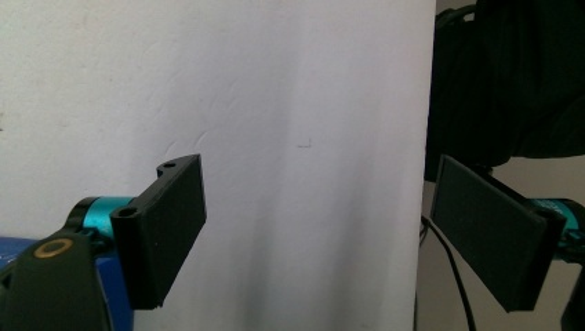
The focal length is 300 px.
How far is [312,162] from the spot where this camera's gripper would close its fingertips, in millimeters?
41

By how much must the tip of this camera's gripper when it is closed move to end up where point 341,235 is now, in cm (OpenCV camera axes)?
(1.5, 2.8, 3.9)

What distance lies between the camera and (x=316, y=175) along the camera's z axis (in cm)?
15.3

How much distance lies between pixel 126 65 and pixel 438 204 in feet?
0.529

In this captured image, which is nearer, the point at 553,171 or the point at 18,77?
the point at 18,77

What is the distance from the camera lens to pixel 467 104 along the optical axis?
26.5 cm

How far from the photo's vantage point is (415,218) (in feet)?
0.498

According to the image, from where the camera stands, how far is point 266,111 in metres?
0.154

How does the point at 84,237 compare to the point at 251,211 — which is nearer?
the point at 84,237

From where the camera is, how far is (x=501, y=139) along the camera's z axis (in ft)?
0.874

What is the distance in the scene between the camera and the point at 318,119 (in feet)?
0.502

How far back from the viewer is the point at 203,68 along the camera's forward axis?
6.09 inches

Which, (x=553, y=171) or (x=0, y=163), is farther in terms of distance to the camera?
(x=553, y=171)

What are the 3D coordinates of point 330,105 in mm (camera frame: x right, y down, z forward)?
(19, -31, 153)

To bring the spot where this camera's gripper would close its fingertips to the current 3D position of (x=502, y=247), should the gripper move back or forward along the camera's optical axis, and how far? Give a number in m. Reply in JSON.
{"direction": "back", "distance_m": 0.040}

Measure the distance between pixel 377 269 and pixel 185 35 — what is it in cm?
15.6

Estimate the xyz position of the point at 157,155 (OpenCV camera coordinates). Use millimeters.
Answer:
(-70, -5, 155)

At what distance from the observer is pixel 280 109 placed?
154 millimetres

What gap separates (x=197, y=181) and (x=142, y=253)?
0.129 ft

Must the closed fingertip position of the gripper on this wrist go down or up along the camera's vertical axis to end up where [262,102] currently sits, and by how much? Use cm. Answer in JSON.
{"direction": "up", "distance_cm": 4.0}

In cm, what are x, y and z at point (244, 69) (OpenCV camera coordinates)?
(-2.5, -4.9, 15.4)

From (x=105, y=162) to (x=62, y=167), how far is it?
23mm

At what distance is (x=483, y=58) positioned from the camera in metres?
0.253

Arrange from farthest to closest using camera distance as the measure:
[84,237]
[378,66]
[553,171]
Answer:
[553,171] → [378,66] → [84,237]

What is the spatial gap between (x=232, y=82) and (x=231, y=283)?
0.340 ft

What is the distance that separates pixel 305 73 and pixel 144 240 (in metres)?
0.114

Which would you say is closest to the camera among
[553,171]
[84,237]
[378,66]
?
[84,237]
